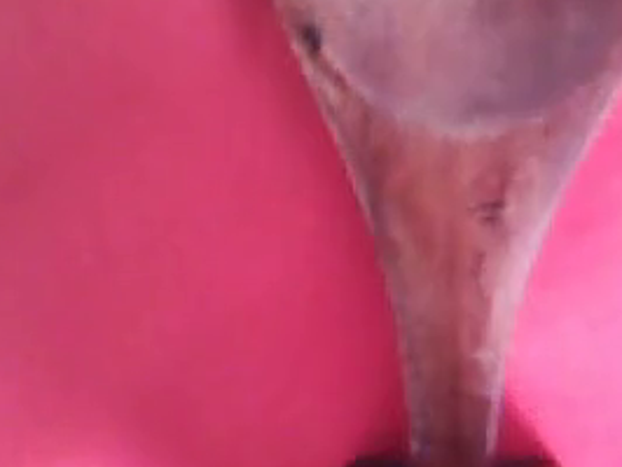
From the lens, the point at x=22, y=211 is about 12.2 cm away.
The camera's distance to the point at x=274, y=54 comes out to 11.6 cm.
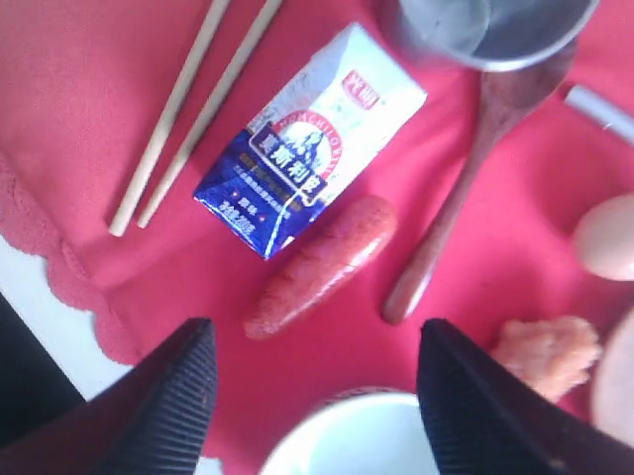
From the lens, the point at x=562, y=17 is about 18.6 cm away.
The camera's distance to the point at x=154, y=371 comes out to 8.9 cm.
